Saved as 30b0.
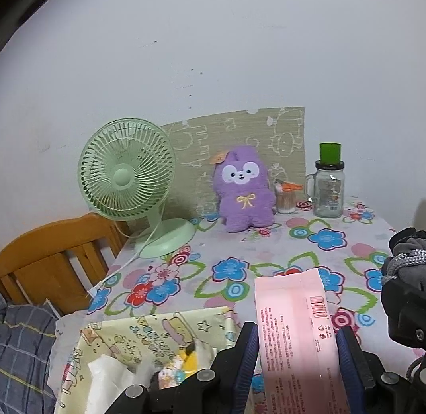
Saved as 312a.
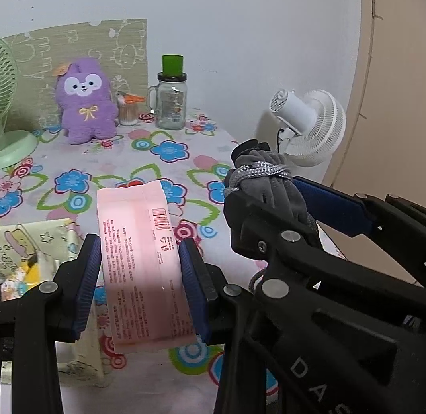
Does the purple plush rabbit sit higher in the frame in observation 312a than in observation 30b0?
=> yes
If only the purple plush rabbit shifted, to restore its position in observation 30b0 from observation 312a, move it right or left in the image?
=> right
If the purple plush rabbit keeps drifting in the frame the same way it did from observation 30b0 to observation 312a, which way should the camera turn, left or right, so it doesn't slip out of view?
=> left
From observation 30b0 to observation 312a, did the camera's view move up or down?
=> down
